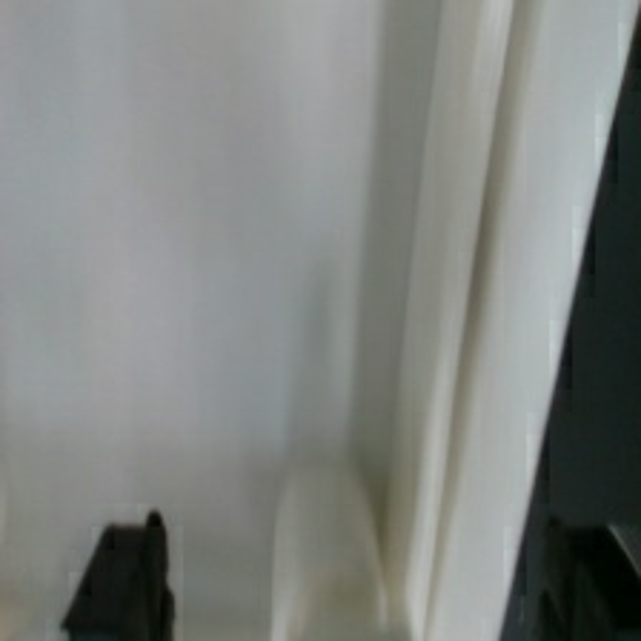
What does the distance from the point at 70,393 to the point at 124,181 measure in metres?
0.042

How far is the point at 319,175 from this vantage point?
4.74 inches

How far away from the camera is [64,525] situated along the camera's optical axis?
0.144 m

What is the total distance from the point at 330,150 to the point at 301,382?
4.1 centimetres

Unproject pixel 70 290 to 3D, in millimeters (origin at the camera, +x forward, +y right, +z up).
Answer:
(125, -70, 4)

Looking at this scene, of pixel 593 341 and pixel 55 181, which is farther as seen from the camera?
pixel 593 341

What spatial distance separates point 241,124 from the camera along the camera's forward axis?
11.6cm

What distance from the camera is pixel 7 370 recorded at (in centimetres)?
13.0

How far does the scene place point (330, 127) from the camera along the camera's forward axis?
0.117 m

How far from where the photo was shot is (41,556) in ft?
0.478

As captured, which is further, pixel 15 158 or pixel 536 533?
pixel 536 533

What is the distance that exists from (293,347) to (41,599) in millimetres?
98

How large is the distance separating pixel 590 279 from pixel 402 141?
66 mm

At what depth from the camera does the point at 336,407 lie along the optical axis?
0.140 meters

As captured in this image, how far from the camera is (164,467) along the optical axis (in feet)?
0.465

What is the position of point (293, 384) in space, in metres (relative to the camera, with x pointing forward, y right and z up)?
(0.137, -0.010, -0.012)

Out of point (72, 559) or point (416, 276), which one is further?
point (72, 559)

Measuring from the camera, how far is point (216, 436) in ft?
0.459

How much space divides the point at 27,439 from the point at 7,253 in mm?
34

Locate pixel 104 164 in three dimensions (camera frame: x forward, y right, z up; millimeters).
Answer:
(117, -57, 22)
